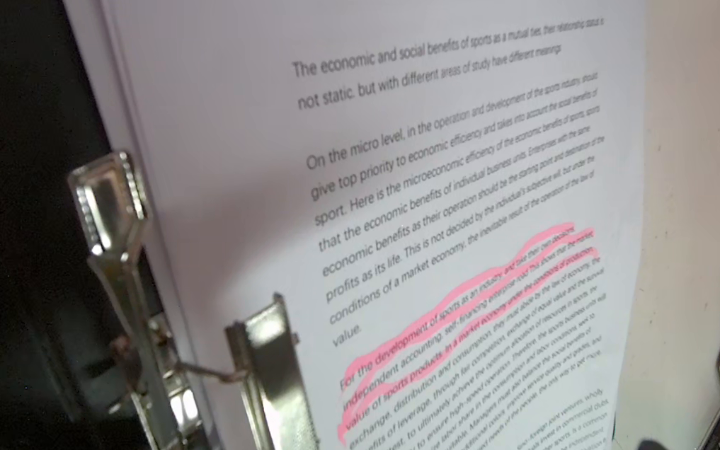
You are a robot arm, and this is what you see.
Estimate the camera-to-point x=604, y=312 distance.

Close to 23.5 cm.

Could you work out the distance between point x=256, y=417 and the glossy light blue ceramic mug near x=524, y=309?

I don't see any glossy light blue ceramic mug in this image.

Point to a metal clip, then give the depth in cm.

x=283, y=436, 9.4 cm

